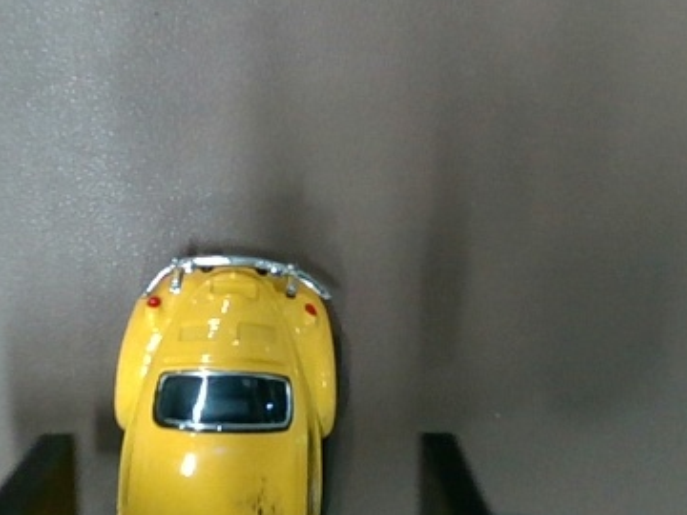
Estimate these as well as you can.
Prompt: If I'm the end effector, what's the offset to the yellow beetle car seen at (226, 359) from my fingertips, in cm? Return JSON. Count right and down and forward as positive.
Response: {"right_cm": -0.2, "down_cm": -3.1, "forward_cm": -2.4}

